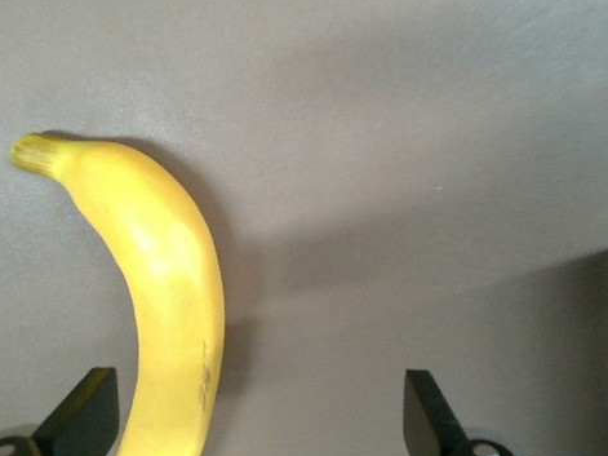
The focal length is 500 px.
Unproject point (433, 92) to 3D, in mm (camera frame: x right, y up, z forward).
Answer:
(57, 60, 220)

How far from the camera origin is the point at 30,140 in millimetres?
211

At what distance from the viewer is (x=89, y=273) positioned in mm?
236

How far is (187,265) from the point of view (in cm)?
20.0

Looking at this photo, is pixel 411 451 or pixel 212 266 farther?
pixel 212 266

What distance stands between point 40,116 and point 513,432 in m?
0.273

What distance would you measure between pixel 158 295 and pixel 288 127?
0.091 metres

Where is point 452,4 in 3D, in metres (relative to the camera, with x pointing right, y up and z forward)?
(0.064, 0.096, 0.212)

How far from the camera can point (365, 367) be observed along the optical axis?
247 millimetres

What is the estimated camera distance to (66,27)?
211 millimetres

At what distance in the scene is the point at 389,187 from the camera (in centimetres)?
22.8

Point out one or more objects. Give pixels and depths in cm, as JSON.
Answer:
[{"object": "smooth waxy-looking banana", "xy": [164, 306], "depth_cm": 20.1}]

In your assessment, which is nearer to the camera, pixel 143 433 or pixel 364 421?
pixel 143 433

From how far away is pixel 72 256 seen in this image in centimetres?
23.4

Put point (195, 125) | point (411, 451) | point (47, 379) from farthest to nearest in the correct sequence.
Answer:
point (47, 379)
point (195, 125)
point (411, 451)

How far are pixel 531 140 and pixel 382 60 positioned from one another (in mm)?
76

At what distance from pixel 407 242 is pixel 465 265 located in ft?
0.098

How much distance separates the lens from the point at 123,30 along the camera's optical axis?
0.695ft
